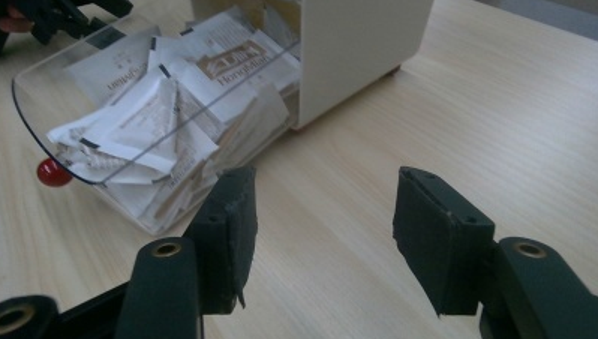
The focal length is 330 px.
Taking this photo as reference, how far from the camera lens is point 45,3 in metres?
0.256

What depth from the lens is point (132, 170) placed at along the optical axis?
0.162m

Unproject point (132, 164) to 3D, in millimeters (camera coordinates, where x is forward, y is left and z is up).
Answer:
(161, 83, 3)

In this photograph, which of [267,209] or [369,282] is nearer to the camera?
[369,282]

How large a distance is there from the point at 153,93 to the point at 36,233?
0.353 feet

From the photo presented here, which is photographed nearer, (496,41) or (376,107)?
(376,107)

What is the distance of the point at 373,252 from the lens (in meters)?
0.188

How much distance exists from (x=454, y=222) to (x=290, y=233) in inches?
5.24

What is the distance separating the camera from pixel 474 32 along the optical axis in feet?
1.228

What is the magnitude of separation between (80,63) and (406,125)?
238 millimetres

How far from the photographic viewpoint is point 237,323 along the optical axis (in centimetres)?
16.0

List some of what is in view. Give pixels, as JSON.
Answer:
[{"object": "clear drawer", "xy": [32, 77]}]

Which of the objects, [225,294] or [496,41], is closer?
[225,294]

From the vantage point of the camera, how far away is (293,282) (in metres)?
0.175

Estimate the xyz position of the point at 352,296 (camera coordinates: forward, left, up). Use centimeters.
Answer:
(17.1, -2.8, -6.6)

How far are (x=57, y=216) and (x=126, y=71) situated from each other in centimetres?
10.6

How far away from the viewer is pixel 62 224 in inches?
7.64

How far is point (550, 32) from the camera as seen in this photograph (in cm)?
38.1
